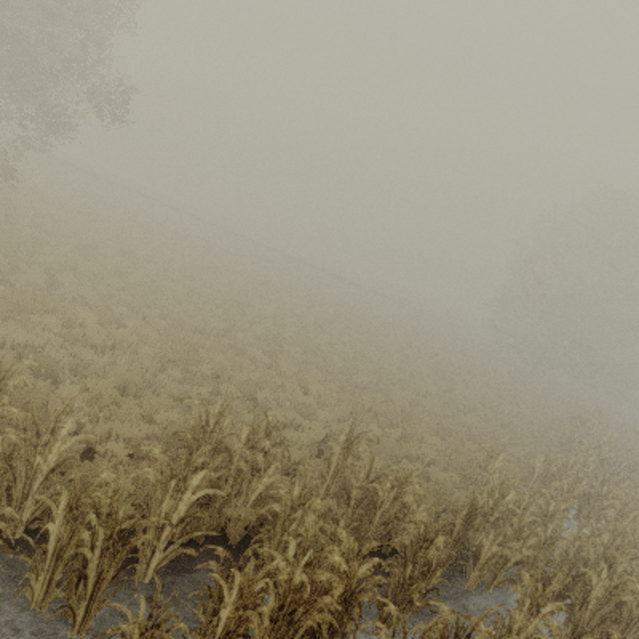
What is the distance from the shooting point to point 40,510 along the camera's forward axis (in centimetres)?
652

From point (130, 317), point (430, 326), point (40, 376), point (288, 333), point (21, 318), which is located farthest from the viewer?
point (430, 326)

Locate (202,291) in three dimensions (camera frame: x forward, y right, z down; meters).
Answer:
(21.86, -4.59, -1.00)

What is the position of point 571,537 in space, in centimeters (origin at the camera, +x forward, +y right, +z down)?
(1057, 575, 499)

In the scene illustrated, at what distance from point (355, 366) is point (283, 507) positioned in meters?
13.0

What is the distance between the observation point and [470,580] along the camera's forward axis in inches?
343

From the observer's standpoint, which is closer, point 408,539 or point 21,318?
point 408,539

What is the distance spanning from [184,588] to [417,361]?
2142 centimetres

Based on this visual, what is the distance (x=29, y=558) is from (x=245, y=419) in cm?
618

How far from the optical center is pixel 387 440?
13.0m

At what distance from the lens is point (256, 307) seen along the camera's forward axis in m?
23.3

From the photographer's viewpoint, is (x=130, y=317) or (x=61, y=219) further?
(x=61, y=219)

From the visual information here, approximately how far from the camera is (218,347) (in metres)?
15.3

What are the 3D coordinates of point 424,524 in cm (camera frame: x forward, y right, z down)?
(739, 161, 315)

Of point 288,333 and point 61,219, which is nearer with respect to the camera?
point 288,333

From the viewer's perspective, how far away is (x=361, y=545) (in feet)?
27.9

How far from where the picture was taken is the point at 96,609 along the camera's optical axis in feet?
16.9

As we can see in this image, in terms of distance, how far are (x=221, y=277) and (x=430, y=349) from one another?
49.8 feet

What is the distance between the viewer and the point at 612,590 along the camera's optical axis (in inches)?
314

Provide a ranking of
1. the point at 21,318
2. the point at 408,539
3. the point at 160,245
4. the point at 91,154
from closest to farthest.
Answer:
the point at 408,539 < the point at 21,318 < the point at 160,245 < the point at 91,154

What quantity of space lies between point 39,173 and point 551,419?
3295 cm

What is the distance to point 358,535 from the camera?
28.3 feet

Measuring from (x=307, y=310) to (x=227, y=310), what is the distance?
849cm
